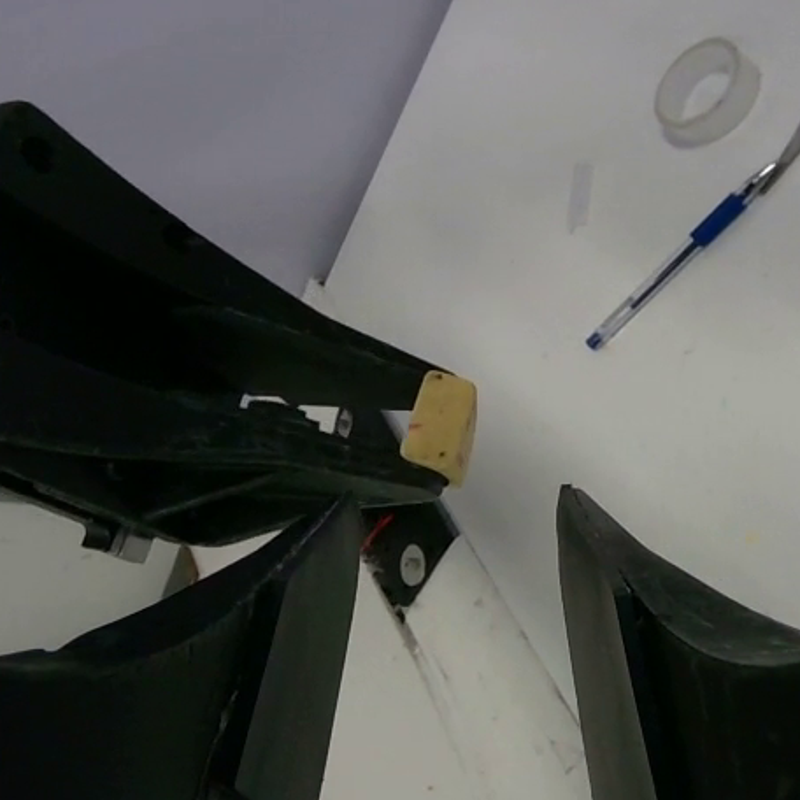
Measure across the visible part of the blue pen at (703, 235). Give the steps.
Real size ≈ 13.3 cm
Edge pixels: (592, 347), (774, 165)
Size in pixels = √((774 - 592)² + (347 - 165)²) = 257 px
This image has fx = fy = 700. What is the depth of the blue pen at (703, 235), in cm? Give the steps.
Distance = focal length × real size / size in pixels = 700 × 13.3 / 257 = 36.2 cm
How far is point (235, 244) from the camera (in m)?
0.69
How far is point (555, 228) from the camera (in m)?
0.45
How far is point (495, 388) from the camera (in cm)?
47.4
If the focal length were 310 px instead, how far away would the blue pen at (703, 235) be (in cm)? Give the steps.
Distance = focal length × real size / size in pixels = 310 × 13.3 / 257 = 16.0 cm
